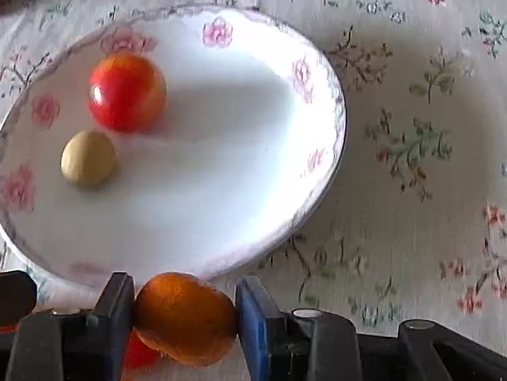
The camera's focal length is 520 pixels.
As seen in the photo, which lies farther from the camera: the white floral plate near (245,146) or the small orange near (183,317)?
The white floral plate
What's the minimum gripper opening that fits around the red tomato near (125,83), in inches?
About 1.6 inches
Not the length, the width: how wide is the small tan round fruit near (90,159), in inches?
About 1.1 inches
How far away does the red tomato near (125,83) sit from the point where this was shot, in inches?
About 10.6 inches
